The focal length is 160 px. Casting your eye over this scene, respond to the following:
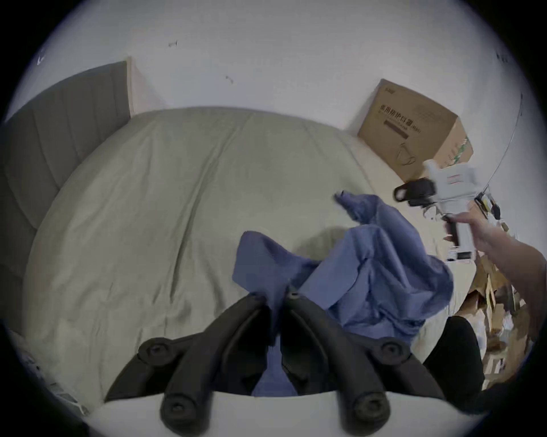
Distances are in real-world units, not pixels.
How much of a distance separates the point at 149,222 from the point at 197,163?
19.5cm

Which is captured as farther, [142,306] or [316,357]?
[142,306]

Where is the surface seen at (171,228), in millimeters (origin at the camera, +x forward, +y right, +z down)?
(237, -172, 15)

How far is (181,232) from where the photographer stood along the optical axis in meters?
0.237

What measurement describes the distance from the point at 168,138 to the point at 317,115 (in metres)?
0.882

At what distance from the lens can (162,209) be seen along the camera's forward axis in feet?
0.835

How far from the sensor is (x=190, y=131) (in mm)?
474

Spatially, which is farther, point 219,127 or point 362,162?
point 362,162

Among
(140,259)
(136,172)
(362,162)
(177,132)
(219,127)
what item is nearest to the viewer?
(140,259)

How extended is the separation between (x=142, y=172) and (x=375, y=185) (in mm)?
727

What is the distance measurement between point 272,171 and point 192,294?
32.9 cm

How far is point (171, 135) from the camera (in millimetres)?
436

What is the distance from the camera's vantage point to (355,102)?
813 millimetres

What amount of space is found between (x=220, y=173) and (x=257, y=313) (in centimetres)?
33.7

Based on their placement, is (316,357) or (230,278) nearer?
(316,357)

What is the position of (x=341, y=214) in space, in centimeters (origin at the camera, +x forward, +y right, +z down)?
(35.7, 15.8, -1.0)

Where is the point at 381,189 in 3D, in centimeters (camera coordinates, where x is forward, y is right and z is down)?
(50.9, 39.7, -11.0)

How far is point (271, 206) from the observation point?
32.0 cm

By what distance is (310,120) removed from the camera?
2.862ft

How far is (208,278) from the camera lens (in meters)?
0.204

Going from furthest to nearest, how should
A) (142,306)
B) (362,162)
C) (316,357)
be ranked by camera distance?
(362,162) > (142,306) > (316,357)

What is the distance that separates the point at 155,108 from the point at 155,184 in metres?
0.799

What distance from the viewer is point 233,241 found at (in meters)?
0.253
